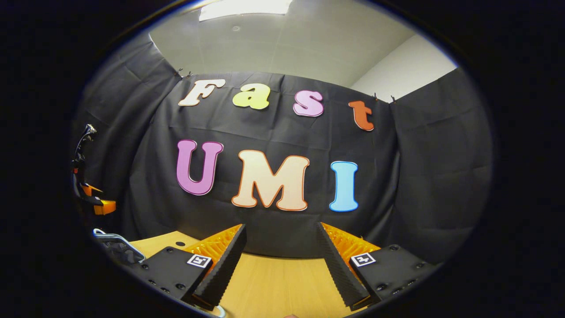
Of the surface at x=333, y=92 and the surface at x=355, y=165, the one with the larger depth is the surface at x=333, y=92.
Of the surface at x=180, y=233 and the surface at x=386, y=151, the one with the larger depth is the surface at x=386, y=151.
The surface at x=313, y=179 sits 0.743 m from the camera.
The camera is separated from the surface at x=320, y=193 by 0.728 m.
